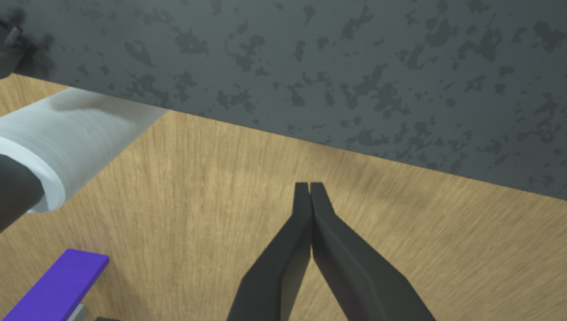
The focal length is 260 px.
(1) Between the point at column 433, row 117 and the point at column 325, row 299, how much farther out is the latter?
(1) 135.6cm (2) 293.6cm (3) 636.0cm (4) 62.6cm
Solution: 1
(2) Check if the point at column 74, row 235 is closer to camera than the point at column 134, row 164.
(1) No (2) Yes
Solution: 1
(3) Pick the nearer of the point at column 485, row 41 and the point at column 129, row 159.
(1) the point at column 485, row 41 (2) the point at column 129, row 159
Solution: 1
(4) What's the z-distance of the point at column 173, row 17 from the camera?
(1) 16.6cm (2) 7.8cm
Solution: 1
